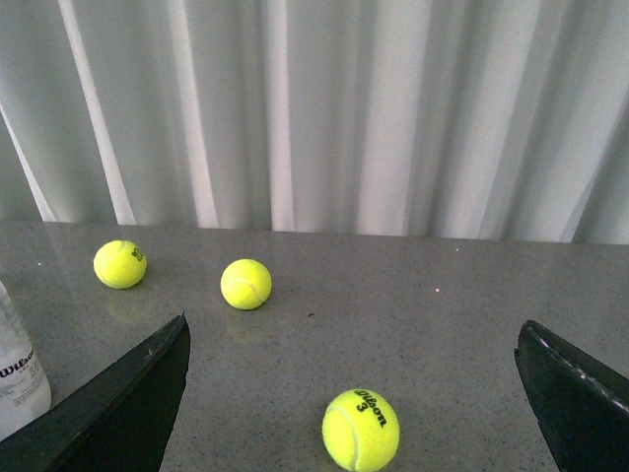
> whats closer to the camera the spot at pixel 527,324 or the spot at pixel 571,262
Format: JSON
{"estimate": "spot at pixel 527,324"}
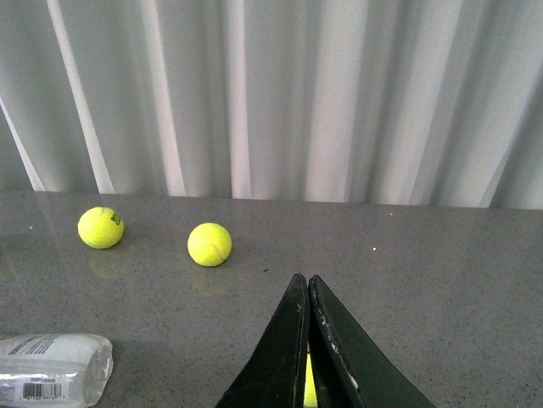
> whats closer to the camera the spot at pixel 130,14 or the spot at pixel 78,329
Format: JSON
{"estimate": "spot at pixel 78,329"}
